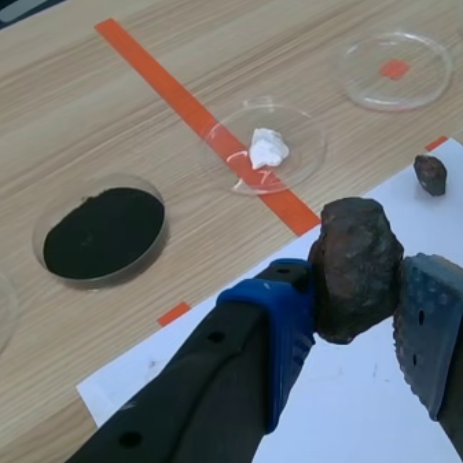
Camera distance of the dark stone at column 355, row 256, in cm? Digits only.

13.6

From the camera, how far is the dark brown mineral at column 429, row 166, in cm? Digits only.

34.5

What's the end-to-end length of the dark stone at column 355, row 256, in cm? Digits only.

3.6

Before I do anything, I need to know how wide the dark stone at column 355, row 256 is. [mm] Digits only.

22

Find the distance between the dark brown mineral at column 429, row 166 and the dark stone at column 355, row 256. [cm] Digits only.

23.0

